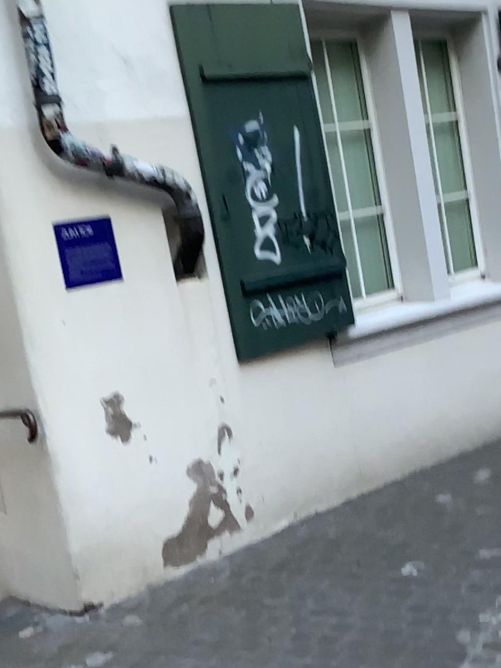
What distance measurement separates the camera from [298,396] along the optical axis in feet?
15.7

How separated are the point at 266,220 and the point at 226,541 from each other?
1540 millimetres

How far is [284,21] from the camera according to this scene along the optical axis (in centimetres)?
480

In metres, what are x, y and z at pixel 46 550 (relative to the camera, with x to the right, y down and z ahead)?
(-0.91, 0.96, 4.29)

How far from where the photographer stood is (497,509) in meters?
4.34

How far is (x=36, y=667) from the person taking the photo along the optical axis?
346 centimetres

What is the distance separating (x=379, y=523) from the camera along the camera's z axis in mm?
4427

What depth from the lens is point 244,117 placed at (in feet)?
15.1

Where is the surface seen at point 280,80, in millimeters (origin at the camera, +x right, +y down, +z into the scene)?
(148, -1256, 4770)

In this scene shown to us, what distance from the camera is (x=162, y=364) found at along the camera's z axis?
14.0 feet

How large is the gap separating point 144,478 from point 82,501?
32cm

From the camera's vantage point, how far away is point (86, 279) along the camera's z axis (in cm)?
404

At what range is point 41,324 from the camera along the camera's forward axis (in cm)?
391

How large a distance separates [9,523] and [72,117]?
1.82 meters

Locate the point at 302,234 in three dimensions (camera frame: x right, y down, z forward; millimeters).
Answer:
(262, -498, 4795)
